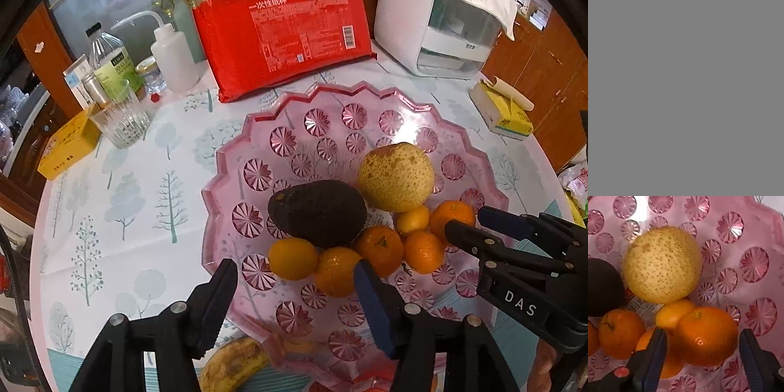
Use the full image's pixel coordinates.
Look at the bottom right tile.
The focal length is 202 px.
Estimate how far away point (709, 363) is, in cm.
12.6
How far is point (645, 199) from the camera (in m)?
0.20
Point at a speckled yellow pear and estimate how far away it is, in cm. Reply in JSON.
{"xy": [661, 265], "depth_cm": 13.5}
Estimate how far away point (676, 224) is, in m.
0.20
